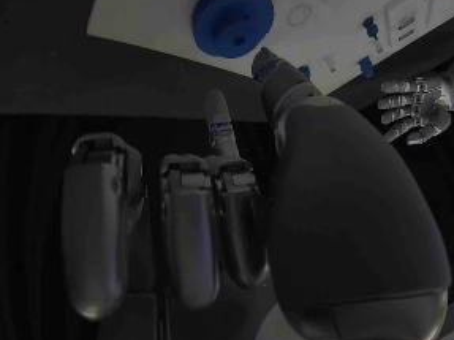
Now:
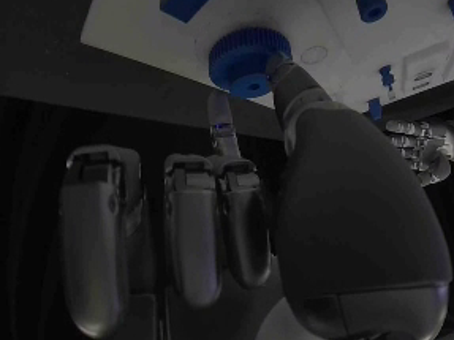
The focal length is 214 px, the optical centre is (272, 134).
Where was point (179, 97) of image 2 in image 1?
[180, 83]
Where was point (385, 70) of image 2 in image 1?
[368, 22]
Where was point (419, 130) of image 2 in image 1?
[415, 86]
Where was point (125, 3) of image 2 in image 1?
out of view
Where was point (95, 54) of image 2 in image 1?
[100, 47]
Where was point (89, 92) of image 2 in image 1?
[95, 92]
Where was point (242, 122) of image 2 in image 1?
[242, 104]
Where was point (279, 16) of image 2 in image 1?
out of view
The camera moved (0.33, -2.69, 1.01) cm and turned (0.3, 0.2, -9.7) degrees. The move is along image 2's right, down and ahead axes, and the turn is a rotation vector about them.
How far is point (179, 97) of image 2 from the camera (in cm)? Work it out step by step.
Match in image 1: (180, 83)
Lens distortion: too large to triangulate
Depth by eye ≈ 19.3 cm
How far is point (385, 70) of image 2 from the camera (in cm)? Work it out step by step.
Match in image 1: (368, 22)
Lens distortion: too large to triangulate
Depth by eye ≈ 20.5 cm
